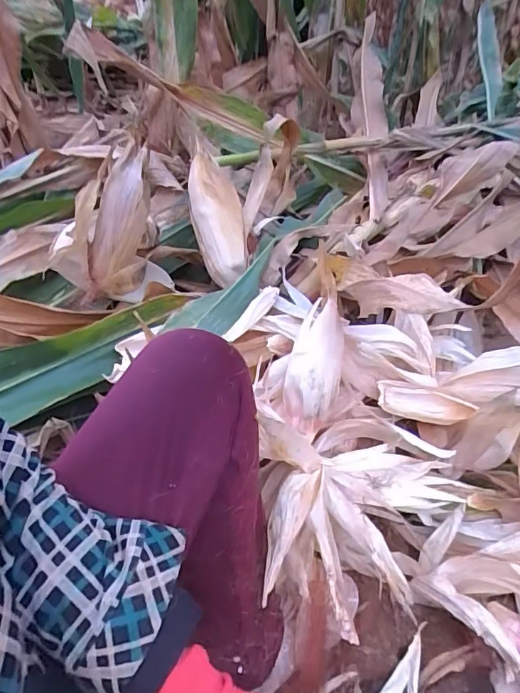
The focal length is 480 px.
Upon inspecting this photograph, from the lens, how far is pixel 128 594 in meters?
0.33

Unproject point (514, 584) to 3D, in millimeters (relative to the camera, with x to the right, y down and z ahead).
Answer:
(324, 303, 613)

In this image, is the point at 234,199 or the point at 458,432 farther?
the point at 234,199

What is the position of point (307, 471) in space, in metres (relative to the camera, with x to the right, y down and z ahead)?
(0.059, 0.157, 0.603)

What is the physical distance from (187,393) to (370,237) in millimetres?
724

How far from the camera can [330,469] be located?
0.62 m

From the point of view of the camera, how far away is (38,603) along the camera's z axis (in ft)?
1.08

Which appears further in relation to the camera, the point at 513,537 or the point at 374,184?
the point at 374,184

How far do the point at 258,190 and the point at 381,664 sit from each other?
0.76 meters

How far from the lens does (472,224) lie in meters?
0.94

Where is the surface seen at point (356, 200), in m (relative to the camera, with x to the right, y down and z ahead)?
(0.215, -0.327, 1.079)

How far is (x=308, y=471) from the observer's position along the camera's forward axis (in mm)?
605

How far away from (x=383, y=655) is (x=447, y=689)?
93 millimetres

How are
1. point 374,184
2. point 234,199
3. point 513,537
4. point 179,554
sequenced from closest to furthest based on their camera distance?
point 179,554 < point 513,537 < point 234,199 < point 374,184

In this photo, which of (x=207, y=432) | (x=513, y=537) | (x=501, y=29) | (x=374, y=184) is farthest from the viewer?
(x=501, y=29)

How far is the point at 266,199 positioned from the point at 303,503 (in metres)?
0.77

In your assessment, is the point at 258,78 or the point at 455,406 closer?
the point at 455,406

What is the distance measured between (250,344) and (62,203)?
56.8cm

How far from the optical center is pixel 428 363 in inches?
29.99

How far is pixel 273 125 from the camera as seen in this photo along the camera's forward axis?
3.246 feet

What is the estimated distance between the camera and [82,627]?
32.5 cm

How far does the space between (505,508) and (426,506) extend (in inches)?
9.61

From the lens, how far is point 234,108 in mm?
1158
